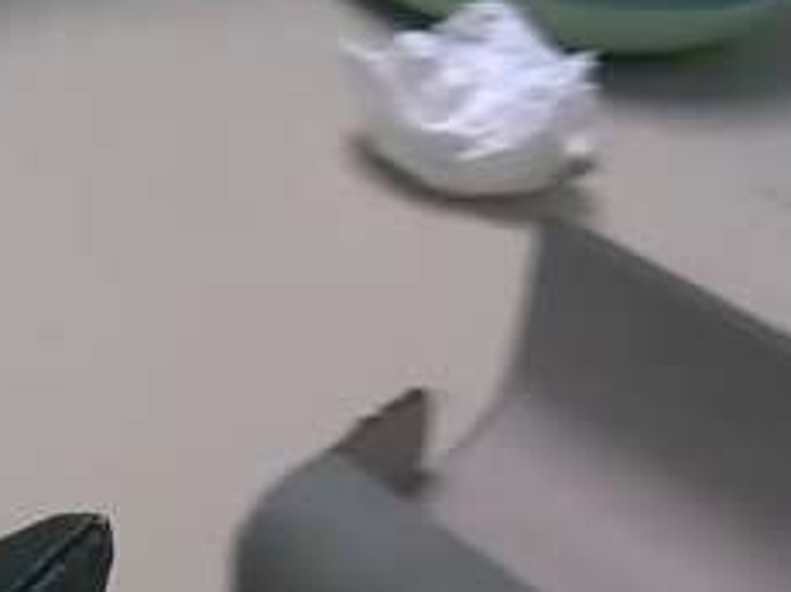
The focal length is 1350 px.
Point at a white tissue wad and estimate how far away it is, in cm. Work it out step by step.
Location: (481, 107)
Edges: (364, 133), (589, 75)
Span in pixels = √((589 - 364)² + (133 - 75)²) = 232 px
Real span ≈ 6.2 cm
Distance = focal length · real span / span in pixels = 1350 · 6.2 / 232 = 36.1 cm
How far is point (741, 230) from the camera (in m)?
0.39
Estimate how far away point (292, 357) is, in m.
0.30
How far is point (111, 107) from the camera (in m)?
0.38
